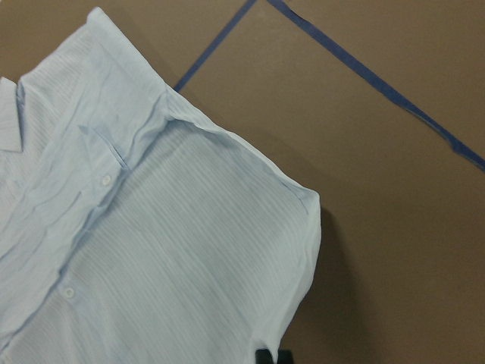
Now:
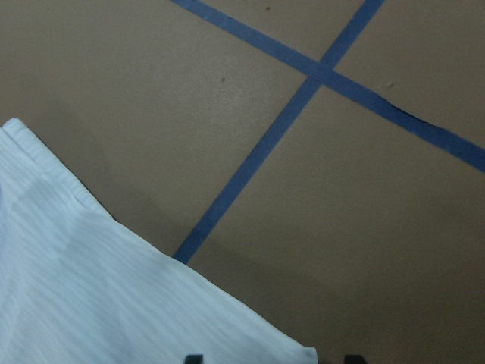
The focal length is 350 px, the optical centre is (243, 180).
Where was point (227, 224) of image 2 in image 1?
[205, 69]
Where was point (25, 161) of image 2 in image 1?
[106, 32]
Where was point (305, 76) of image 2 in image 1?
out of view
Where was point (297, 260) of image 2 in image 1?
[234, 85]
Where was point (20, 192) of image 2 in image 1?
[102, 50]
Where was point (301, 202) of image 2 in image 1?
[241, 58]
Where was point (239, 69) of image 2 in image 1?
out of view
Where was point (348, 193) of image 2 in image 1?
[262, 54]
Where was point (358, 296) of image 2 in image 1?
[257, 101]
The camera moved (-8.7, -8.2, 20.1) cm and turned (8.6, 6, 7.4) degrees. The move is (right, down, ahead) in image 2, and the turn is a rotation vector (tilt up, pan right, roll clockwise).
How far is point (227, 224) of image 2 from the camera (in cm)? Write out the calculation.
Same point in image 1: (205, 69)
Lens distortion: small
With the camera's turn undone = (205, 69) rotated by (-8.6, -6, -7.4) degrees = (159, 131)
Parallax in y = 131 − 224 = -93 px
Pixels from centre = 131 − 180 = -49 px
Depth = (focal length × move down − pixels from centre × move ahead) / parallax = (350 × (-8.2) − (-49) × 20.1) / (-93) = (-2870 − (-984.9)) / (-93) = -1885.1 / (-93) = 20.3 cm
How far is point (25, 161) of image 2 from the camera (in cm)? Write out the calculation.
Same point in image 1: (106, 32)
Lens distortion: small
With the camera's turn undone = (106, 32) rotated by (-8.6, -6, -7.4) degrees = (55, 106)
Parallax in y = 106 − 161 = -55 px
Pixels from centre = 106 − 180 = -74 px
Depth = (focal length × move down − pixels from centre × move ahead) / parallax = (350 × (-8.2) − (-74) × 20.1) / (-55) = (-2870 − (-1487.4)) / (-55) = -1382.6 / (-55) = 25.1 cm
